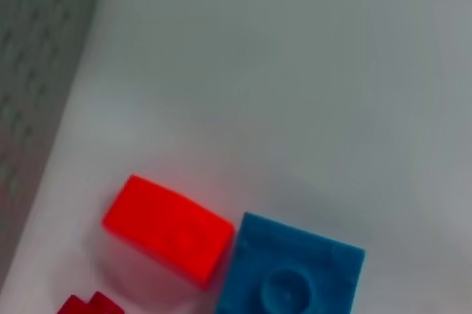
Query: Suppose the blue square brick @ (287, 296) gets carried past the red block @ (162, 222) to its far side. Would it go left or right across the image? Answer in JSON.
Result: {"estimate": "left"}
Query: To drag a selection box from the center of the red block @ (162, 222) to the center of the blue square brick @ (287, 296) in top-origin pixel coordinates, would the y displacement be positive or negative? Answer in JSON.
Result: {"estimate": "positive"}
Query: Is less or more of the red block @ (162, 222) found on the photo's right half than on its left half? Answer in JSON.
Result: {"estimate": "less"}
